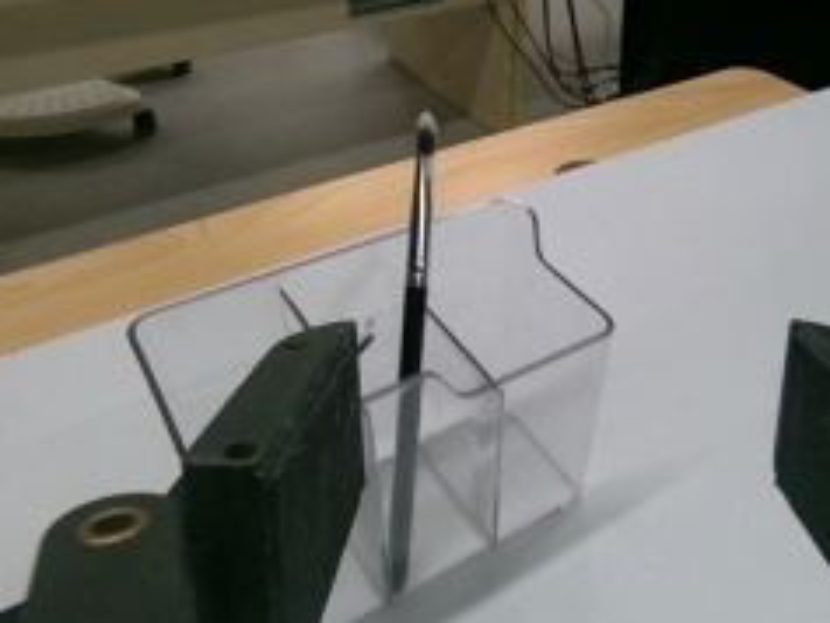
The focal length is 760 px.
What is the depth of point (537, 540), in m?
0.273
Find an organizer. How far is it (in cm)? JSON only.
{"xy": [502, 393], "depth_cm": 21.5}
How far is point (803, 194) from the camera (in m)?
0.464
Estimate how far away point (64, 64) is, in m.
1.218
